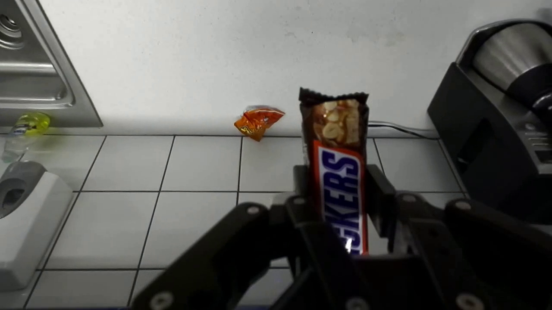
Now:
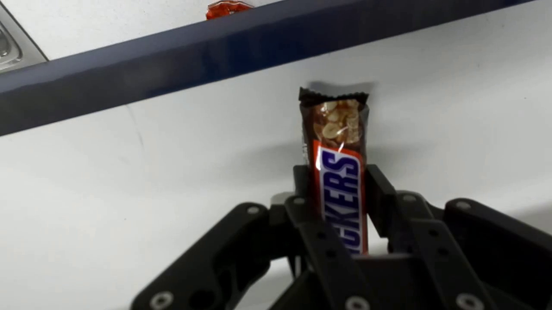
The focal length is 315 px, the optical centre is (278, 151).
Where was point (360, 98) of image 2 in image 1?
on the gripper
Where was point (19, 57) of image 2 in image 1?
[71, 103]
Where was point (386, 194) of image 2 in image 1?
on the gripper
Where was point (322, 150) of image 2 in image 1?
moved
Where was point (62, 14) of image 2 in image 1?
[122, 84]
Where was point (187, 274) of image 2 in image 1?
on the gripper
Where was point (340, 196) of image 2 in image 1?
moved
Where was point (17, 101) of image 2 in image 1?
out of view
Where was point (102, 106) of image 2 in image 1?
out of view
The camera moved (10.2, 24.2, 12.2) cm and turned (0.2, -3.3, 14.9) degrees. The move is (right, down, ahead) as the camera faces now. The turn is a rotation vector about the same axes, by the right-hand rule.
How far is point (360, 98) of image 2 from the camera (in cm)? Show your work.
In image 1: it moves with the camera, so can't triangulate
Depth by eye ≈ 15.2 cm
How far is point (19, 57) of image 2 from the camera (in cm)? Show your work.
In image 1: (71, 103)
Lens distortion: small
Corrected for the turn = (71, 103) rotated by (-0.2, 3.3, -14.9) degrees = (91, 156)
Disparity in y = 156 - 57 = 99 px
Pixels from centre = 156 - 151 = 5 px
Depth = (focal length · move down - pixels from centre · move ahead) / disparity = (315 · 24.2 - 5 · 12.2) / 99 = (7623 - 61) / 99 = 7562 / 99 = 76.4 cm
